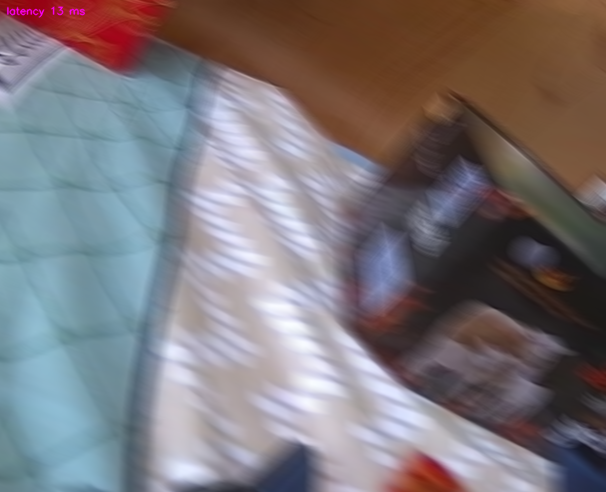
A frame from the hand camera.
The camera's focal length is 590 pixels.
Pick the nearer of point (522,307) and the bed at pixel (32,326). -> bed at pixel (32,326)
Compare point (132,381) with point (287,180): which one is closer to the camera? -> point (132,381)
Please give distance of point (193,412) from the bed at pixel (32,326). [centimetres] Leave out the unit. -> 4.7
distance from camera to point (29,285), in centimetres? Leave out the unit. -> 14.0
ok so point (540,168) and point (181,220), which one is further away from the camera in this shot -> point (540,168)
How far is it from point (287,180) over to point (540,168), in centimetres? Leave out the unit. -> 13.4
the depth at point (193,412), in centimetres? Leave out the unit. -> 14.7
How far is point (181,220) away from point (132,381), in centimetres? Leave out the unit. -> 7.3
